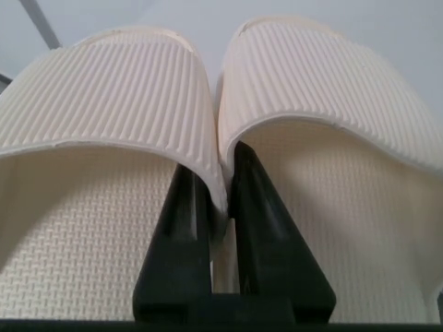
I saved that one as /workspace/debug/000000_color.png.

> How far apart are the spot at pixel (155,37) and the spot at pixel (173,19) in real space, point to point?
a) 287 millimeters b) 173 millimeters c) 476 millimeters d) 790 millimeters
c) 476 millimeters
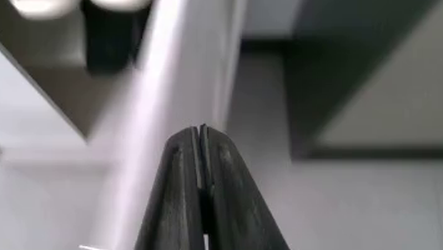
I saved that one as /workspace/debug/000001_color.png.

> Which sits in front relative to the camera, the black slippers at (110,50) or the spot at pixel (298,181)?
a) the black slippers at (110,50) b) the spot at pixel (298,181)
a) the black slippers at (110,50)
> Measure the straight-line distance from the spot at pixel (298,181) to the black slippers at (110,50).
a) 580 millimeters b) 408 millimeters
a) 580 millimeters
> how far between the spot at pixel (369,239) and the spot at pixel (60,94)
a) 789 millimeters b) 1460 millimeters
a) 789 millimeters
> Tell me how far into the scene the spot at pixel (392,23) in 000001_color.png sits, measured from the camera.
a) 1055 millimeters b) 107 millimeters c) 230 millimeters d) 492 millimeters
d) 492 millimeters
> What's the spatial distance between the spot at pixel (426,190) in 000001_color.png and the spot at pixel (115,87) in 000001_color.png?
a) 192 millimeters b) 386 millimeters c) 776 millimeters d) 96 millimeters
c) 776 millimeters
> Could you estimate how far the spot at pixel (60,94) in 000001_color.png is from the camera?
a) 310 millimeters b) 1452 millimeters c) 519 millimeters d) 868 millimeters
d) 868 millimeters
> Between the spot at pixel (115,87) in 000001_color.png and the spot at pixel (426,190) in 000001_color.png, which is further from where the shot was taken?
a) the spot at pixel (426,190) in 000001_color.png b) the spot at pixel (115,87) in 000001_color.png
a) the spot at pixel (426,190) in 000001_color.png
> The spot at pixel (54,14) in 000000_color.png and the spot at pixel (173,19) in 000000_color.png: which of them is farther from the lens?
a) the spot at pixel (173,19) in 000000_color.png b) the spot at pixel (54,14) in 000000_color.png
b) the spot at pixel (54,14) in 000000_color.png
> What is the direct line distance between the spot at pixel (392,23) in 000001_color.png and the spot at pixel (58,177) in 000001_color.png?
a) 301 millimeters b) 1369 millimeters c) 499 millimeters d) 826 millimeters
d) 826 millimeters
